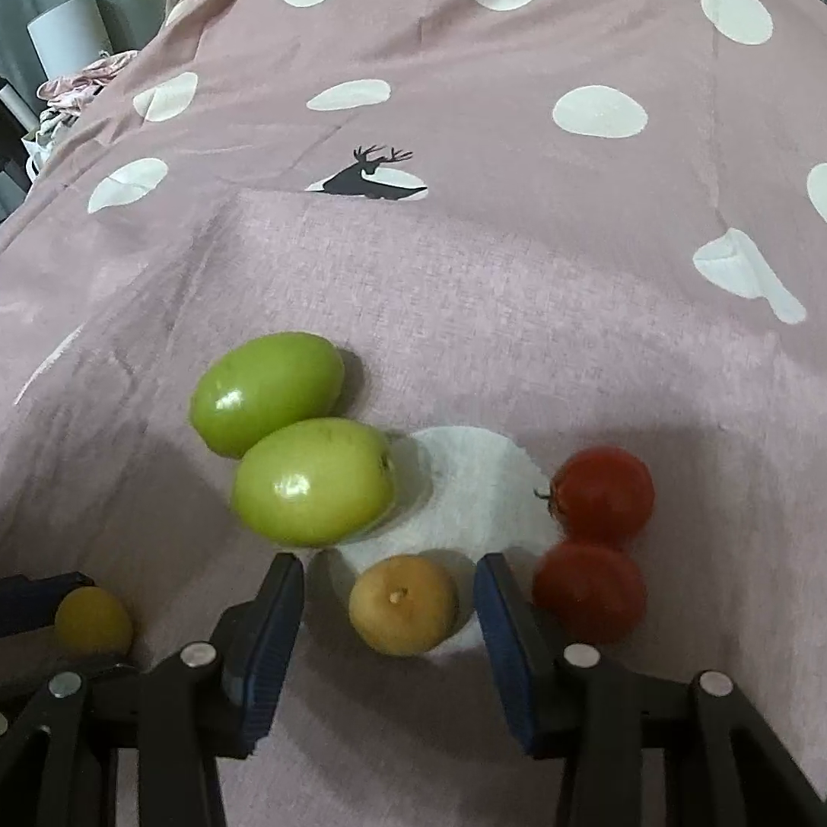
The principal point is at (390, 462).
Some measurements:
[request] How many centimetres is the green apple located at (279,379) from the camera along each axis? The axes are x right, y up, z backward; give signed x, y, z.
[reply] -3.3, 2.0, -12.9
